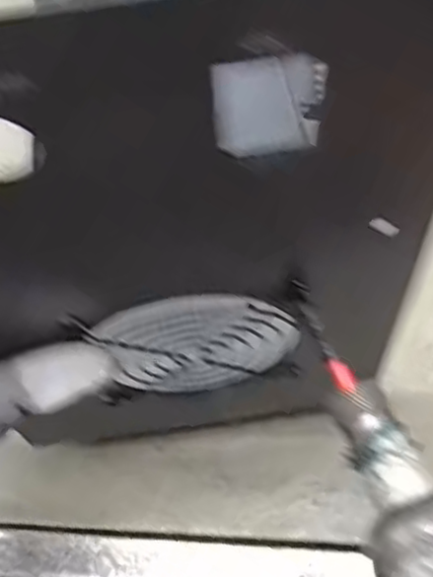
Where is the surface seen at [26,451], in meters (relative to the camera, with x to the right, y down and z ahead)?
(-0.102, 0.085, 0.391)

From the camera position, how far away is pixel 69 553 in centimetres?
37.0

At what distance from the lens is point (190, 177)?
14.48 inches

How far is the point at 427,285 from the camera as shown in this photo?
1.410 ft

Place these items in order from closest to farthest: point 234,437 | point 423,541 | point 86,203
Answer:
point 423,541, point 86,203, point 234,437

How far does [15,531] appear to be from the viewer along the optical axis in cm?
37.6

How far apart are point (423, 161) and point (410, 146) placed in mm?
13

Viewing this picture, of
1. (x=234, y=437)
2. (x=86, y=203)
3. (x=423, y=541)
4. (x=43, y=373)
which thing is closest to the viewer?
(x=423, y=541)

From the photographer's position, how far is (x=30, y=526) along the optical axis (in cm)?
38.0

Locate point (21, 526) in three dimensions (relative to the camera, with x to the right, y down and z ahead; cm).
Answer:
(-10.0, 12.0, 38.0)

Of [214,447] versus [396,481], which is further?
[214,447]

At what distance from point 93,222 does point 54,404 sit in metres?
0.11

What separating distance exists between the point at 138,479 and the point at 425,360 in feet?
0.56

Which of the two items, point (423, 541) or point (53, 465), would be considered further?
point (53, 465)

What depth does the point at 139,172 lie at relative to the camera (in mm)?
352

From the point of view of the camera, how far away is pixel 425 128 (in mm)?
482

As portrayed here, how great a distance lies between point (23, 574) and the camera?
365 millimetres

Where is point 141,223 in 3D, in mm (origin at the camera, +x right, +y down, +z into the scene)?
(-38, -34, 361)

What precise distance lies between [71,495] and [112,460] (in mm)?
27

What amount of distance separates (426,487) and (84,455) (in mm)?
218

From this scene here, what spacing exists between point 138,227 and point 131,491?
141 mm

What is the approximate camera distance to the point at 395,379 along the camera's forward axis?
39.9cm

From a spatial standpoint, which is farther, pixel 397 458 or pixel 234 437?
pixel 234 437
